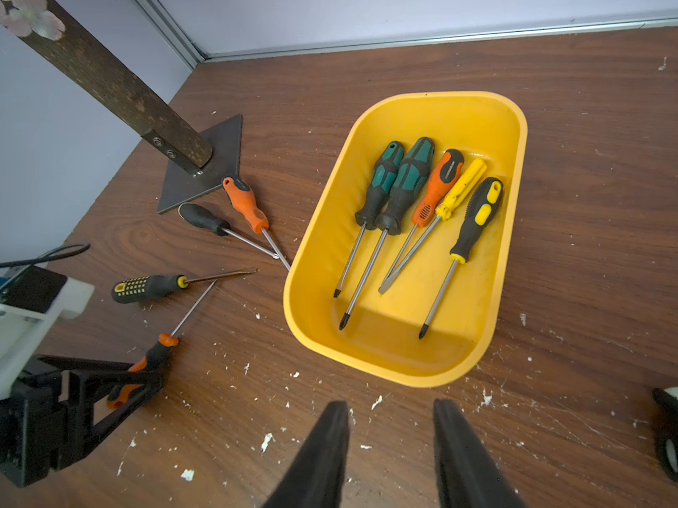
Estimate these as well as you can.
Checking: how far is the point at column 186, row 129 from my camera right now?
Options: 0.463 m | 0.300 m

0.463 m

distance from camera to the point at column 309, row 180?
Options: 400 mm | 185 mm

400 mm

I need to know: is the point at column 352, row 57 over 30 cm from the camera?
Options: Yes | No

Yes

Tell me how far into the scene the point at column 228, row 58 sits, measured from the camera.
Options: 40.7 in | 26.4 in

26.4 in

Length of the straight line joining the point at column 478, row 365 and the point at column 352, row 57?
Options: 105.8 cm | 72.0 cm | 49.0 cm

49.0 cm

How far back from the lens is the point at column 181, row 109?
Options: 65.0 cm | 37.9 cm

65.0 cm

